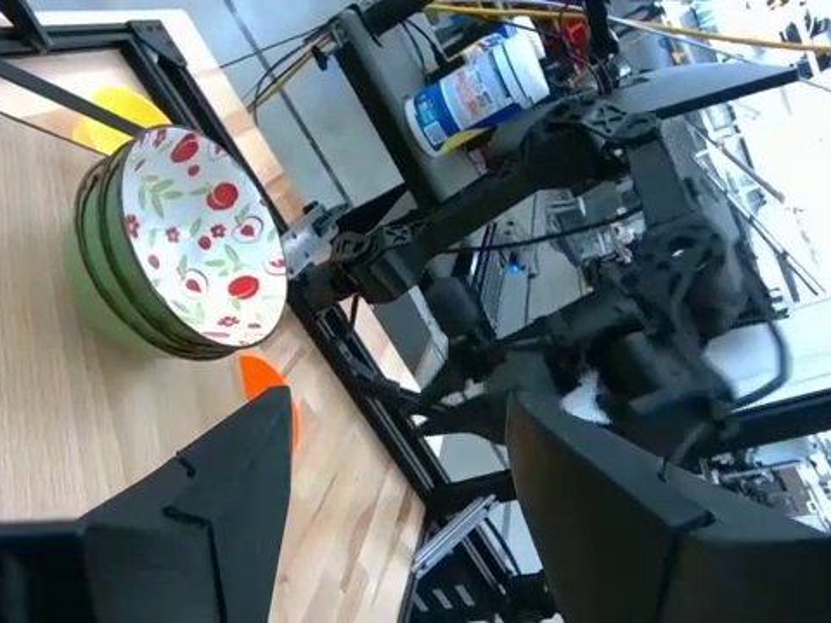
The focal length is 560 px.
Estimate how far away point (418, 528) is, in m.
0.802
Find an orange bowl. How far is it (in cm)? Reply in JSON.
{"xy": [265, 372], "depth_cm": 65.5}
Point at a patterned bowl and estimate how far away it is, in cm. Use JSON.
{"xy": [191, 234], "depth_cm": 33.0}
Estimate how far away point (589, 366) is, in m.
0.413
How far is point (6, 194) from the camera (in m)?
0.299
